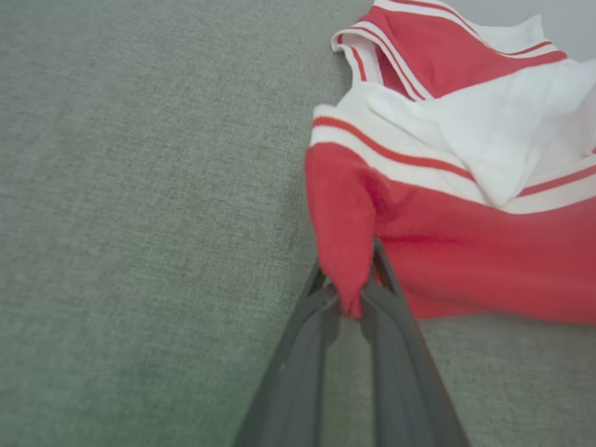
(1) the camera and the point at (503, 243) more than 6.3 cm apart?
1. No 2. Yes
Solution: 2. Yes
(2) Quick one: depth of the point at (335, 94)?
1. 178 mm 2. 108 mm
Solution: 1. 178 mm
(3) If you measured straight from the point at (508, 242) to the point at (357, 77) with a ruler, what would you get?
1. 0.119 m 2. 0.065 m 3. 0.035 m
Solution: 1. 0.119 m
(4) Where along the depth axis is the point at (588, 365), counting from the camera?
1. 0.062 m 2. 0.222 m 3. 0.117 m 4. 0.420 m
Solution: 3. 0.117 m
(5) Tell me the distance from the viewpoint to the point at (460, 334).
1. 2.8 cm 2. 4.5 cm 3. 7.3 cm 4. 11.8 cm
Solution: 4. 11.8 cm
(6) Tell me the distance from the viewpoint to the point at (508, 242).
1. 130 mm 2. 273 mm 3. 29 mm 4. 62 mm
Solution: 1. 130 mm
